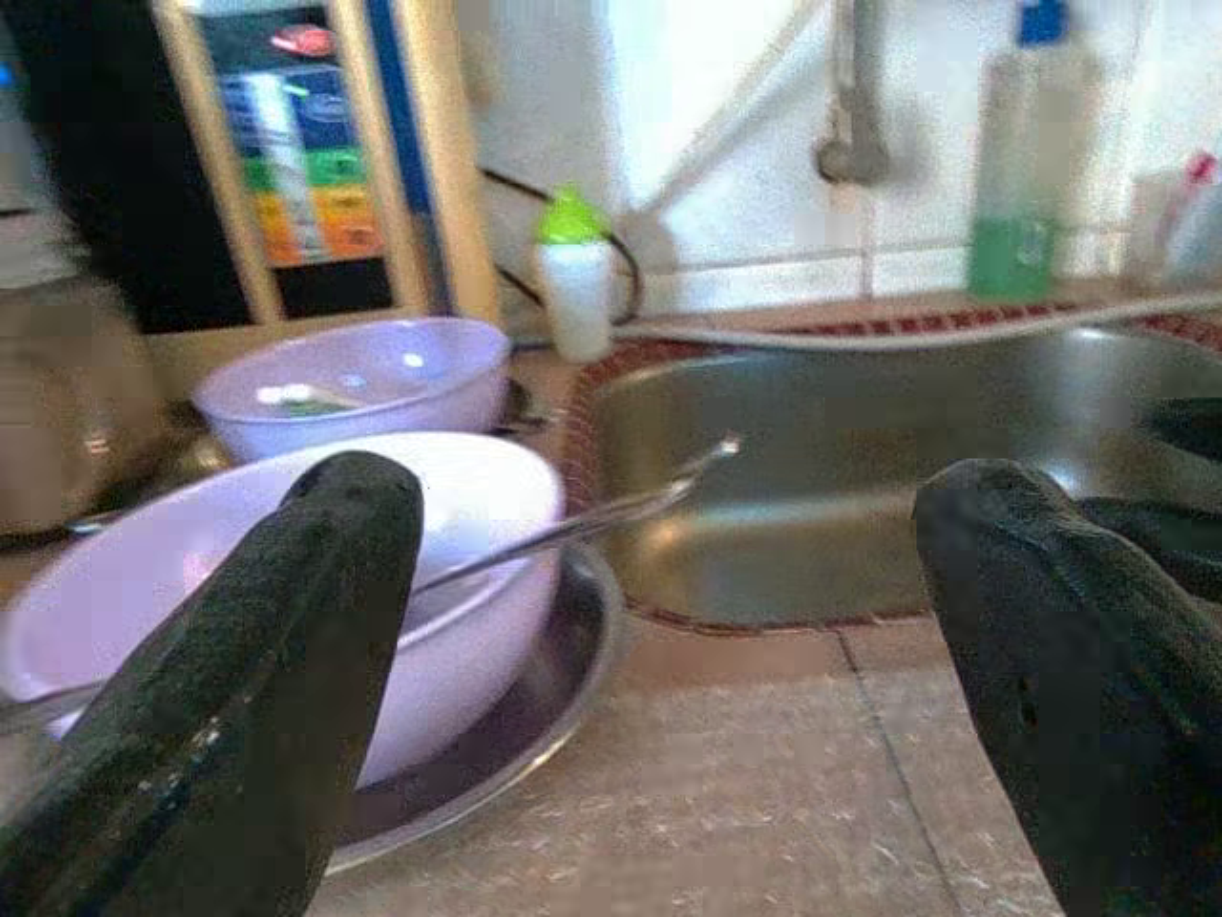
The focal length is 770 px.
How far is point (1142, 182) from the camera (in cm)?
55.6
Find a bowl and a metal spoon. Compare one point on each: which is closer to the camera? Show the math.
Bowl: at (413, 373), depth ≈ 41.5 cm
Metal spoon: at (41, 711), depth ≈ 16.0 cm
Comparison: 16.0 < 41.5
Answer: metal spoon
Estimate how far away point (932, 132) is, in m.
0.578
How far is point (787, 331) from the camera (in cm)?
56.5
